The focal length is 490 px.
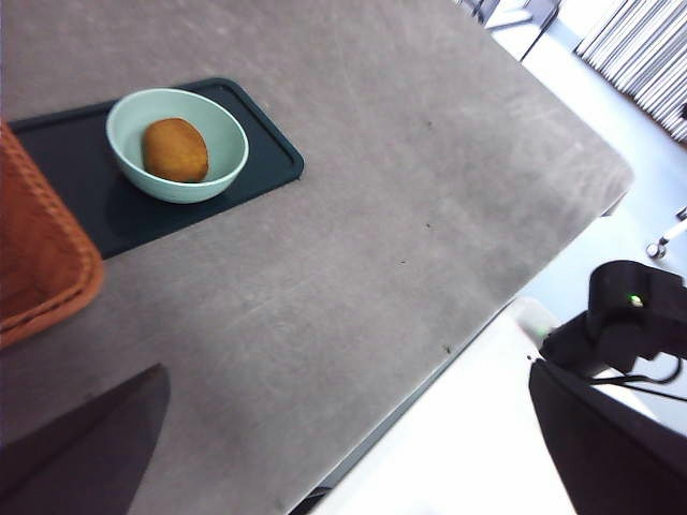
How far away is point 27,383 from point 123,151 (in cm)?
21.9

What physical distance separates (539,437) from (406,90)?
505 mm

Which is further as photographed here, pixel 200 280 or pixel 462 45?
pixel 462 45

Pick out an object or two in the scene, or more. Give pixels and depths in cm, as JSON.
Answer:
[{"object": "wicker basket", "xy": [32, 247], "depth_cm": 36.3}, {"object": "orange-brown fruit", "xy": [174, 148], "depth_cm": 44.6}, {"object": "dark plate", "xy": [260, 161], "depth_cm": 53.5}, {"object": "teal bowl", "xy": [184, 192], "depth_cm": 44.0}]

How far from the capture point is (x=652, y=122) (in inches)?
117.17

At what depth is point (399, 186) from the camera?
60.4cm

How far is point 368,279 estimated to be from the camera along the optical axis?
0.504 meters

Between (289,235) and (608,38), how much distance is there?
3.217 m

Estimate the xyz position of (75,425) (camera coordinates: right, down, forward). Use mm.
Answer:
(-51, 31, 91)

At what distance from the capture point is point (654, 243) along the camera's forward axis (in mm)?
2167

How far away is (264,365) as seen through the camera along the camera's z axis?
1.348 ft

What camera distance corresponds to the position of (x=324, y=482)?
1.244 ft

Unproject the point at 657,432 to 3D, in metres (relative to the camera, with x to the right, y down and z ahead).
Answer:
(0.054, 0.031, 0.086)

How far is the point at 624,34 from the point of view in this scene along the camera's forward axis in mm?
2891

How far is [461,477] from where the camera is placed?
0.419 metres

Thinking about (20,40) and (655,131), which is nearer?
(20,40)

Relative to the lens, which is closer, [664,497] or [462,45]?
[664,497]

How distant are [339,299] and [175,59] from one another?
0.353m
